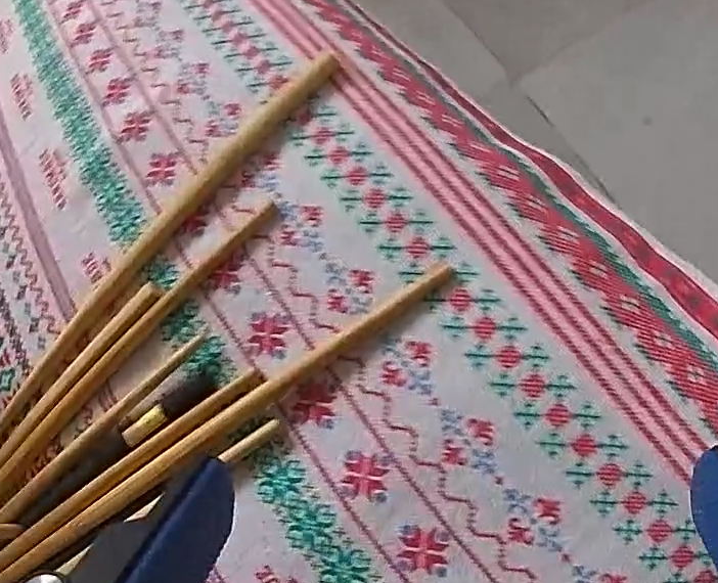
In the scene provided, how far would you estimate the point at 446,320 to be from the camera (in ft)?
0.62

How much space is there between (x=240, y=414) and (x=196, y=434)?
1.8cm

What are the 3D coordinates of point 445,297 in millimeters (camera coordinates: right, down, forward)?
(26, 2, 190)

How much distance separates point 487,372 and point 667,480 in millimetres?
61

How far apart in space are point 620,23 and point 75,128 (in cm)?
43.4

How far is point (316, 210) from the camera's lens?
0.699 ft

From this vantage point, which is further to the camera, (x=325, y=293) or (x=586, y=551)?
(x=325, y=293)

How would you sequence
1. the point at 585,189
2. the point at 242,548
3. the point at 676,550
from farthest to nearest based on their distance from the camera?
the point at 585,189 → the point at 242,548 → the point at 676,550

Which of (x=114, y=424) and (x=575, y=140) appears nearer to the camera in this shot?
(x=114, y=424)

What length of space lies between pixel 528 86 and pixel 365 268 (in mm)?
352

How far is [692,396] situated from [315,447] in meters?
0.12

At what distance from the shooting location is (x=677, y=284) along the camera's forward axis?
0.19 meters

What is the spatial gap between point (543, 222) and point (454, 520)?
0.10 meters

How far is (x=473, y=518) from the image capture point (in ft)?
0.57

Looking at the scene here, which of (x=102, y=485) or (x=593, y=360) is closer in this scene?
(x=593, y=360)

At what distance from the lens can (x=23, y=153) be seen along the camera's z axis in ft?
0.93

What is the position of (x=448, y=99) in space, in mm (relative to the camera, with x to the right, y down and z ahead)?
(32, -73, 229)

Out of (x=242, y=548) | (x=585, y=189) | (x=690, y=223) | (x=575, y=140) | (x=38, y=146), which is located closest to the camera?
(x=242, y=548)

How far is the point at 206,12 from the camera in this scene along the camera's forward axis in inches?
10.17

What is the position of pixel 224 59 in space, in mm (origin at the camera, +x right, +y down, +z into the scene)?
(-58, -95, 246)

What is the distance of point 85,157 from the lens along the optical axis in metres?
0.26

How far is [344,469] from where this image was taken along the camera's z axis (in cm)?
19.0

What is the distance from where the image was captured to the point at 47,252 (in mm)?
258
